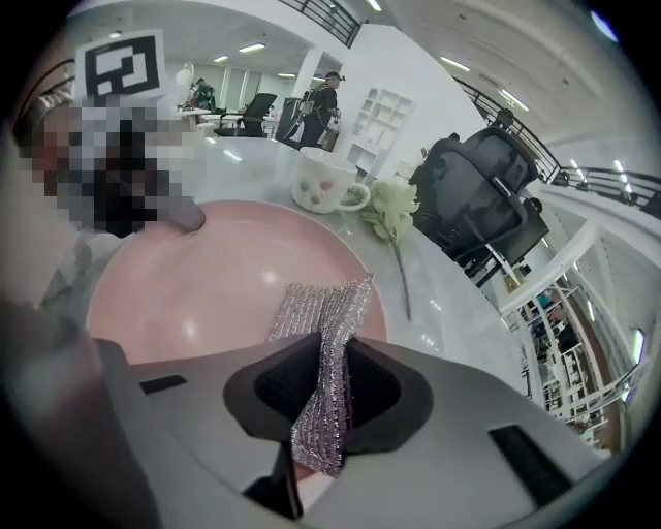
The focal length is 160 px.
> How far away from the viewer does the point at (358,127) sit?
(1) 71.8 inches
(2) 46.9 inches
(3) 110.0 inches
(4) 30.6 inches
3
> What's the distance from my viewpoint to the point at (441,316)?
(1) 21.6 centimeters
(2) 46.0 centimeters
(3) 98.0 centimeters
1
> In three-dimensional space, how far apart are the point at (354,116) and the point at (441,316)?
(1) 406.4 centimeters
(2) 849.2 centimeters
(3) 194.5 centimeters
1
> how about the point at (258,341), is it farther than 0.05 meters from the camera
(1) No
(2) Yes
2
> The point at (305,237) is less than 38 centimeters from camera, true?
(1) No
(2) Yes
2
